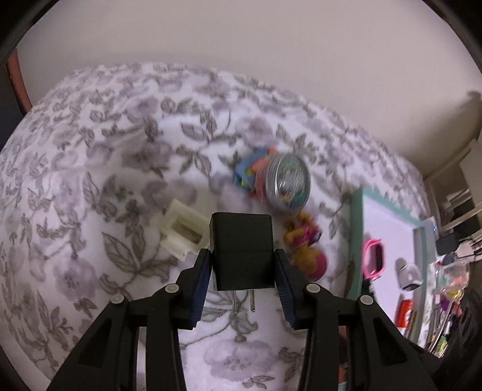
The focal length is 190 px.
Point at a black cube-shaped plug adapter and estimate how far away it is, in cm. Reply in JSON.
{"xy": [241, 238], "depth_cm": 11.5}
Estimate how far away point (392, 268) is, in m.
0.223
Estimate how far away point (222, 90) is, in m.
0.309
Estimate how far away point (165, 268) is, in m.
0.175
